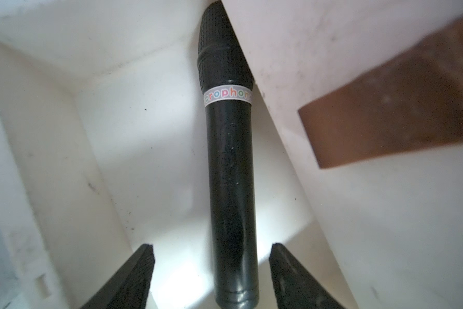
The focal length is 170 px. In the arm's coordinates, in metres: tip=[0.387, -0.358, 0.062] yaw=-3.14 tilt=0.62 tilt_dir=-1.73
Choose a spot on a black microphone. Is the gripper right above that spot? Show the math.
Black microphone: pixel (225, 76)
Spot straight below the gripper: (212, 237)
Error right in the image ≈ 0.007 m
Error up in the image ≈ 0.102 m
Image right, in the arm's axes = (cos(yaw), sin(yaw)) = (cos(-3.14), sin(-3.14)) = (-1.000, -0.002)
Image up, in the arm's axes = (-sin(yaw), cos(yaw)) = (0.002, -1.000)
Move = error right × image right + error up × image up = 0.007 × (-1.000, -0.002) + 0.102 × (0.002, -1.000) = (-0.007, -0.102) m
New position = tip + move = (0.387, -0.358) + (-0.007, -0.102) = (0.380, -0.460) m
Distance to move = √((-0.007)² + (-0.102)²) = 0.102 m
Lined up (within 0.02 m)? 0.102 ≥ 0.02, so no
